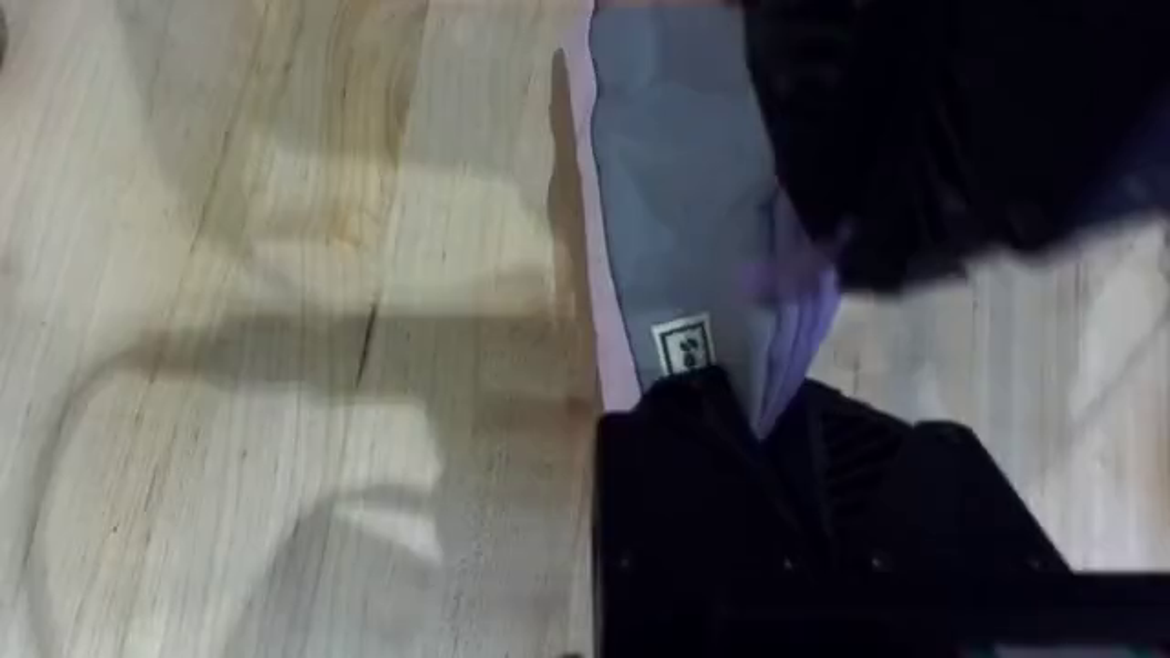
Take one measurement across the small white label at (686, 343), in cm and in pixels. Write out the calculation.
Actual size: about 1.5 cm
Edges: (659, 350), (709, 338)
Apparent size = sqrt((709 - 659)^2 + (350 - 338)^2) = 51 px
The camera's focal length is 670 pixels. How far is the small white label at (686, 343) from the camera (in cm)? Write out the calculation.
Depth = focal length * actual size / apparent size = 670 * 1.5 / 51 = 19.7 cm
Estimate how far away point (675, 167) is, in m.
0.199
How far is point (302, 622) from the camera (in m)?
0.235
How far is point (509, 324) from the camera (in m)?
0.267
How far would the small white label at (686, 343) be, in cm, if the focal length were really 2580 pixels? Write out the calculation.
Depth = focal length * actual size / apparent size = 2580 * 1.5 / 51 = 75.9 cm
